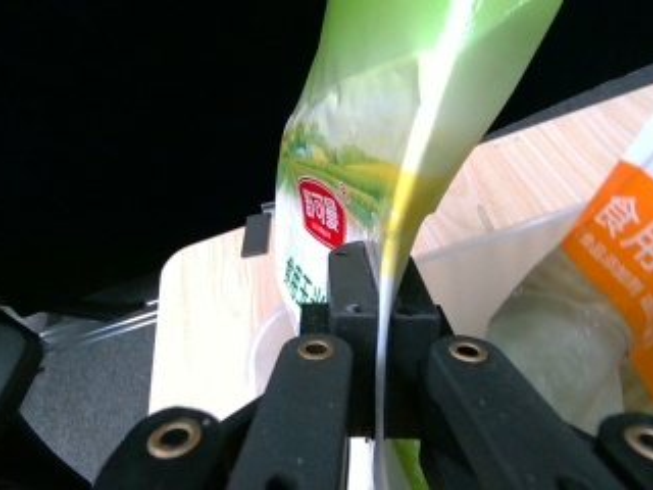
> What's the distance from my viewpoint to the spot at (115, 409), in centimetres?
around 105.3 centimetres
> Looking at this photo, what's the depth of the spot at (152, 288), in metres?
around 1.202 metres
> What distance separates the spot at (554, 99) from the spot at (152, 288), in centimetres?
around 112.0 centimetres
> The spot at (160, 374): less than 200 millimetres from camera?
no
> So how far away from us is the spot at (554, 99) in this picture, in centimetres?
around 103.7 centimetres
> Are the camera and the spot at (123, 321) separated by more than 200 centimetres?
no
